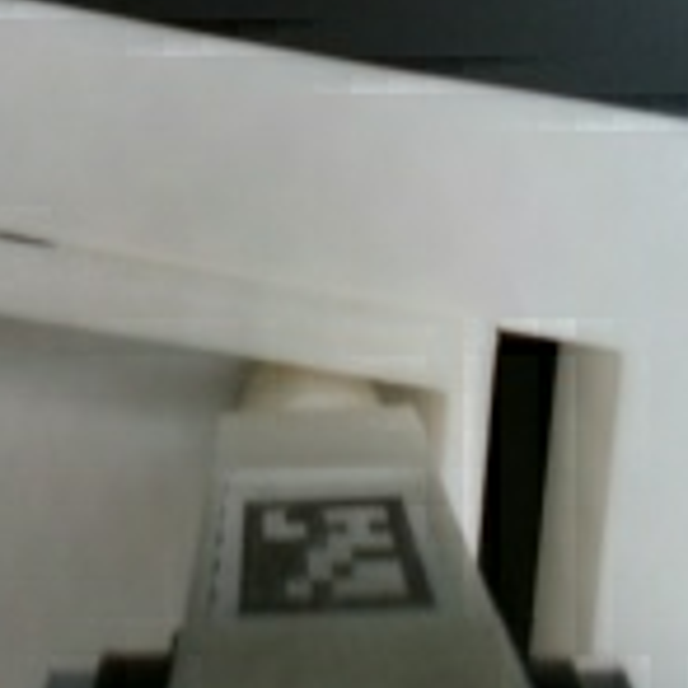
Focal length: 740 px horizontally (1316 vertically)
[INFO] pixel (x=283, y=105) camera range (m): 0.110
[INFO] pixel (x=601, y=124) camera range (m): 0.112
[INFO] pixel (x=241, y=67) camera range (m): 0.109
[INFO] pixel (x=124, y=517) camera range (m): 0.123
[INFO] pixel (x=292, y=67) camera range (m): 0.110
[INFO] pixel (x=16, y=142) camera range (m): 0.110
